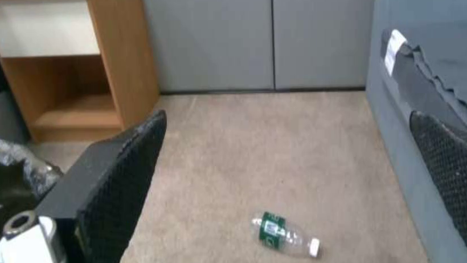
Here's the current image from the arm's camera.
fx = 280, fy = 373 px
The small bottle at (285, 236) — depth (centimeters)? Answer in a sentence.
The camera sees the small bottle at (285, 236) at a depth of 72.7 centimeters.
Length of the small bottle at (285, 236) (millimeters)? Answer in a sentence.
In real life, the small bottle at (285, 236) is about 206 millimeters long.
